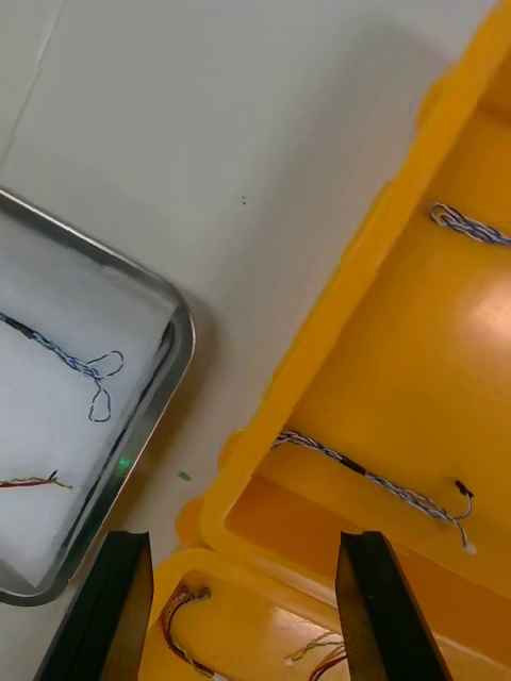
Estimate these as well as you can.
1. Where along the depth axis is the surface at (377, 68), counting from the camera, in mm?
Somewhere near 236 millimetres.
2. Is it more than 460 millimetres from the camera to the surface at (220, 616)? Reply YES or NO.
NO
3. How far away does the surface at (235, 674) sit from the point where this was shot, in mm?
Somewhere near 333 millimetres.
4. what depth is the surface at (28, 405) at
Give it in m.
I'd estimate 0.282 metres.
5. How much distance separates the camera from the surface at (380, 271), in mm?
Roughly 259 millimetres from the viewpoint.
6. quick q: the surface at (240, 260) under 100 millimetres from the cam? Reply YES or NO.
NO
